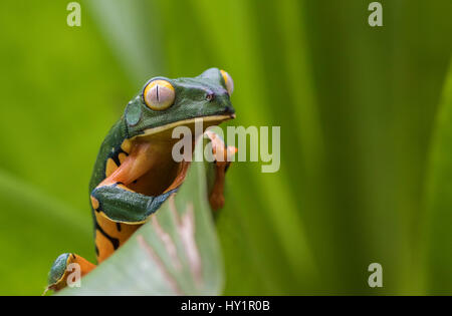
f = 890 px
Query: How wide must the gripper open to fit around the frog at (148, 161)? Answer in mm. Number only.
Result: 29
